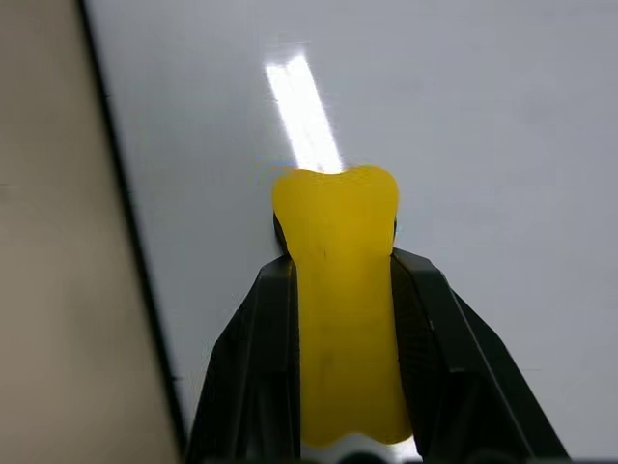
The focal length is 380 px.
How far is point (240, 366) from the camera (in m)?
0.063
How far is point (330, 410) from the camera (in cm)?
8.1
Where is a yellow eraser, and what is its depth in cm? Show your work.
Pixel: (335, 241)
Edges: (335, 173), (348, 433)
Size in pixels = √((348 − 335)² + (433 − 173)²) = 260 px
Physical size ≈ 6.2 cm
Depth = focal length × physical size ÷ size in pixels = 380 × 6.2 ÷ 260 = 9.1 cm
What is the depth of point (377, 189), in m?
0.101
